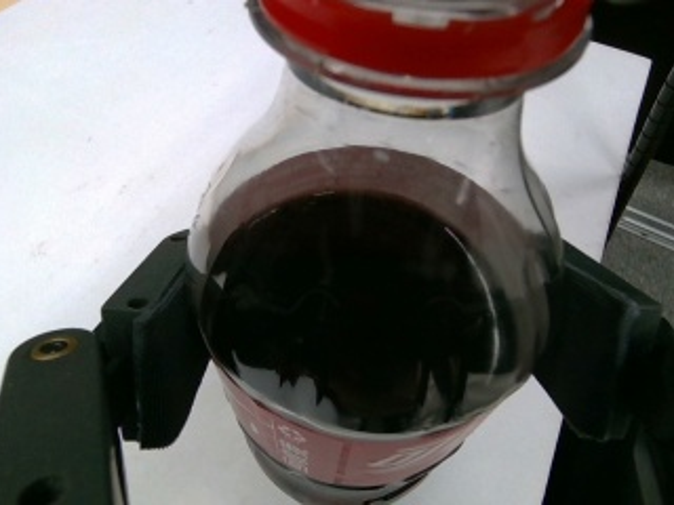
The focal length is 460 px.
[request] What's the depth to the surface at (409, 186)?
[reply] 2.6 in
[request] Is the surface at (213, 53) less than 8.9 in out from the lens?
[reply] No
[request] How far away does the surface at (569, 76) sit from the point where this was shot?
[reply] 14.1 in
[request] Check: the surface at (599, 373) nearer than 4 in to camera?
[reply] Yes
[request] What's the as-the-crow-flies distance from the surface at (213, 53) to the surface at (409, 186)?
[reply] 13.8 in
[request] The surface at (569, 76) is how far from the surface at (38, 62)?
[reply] 16.2 in
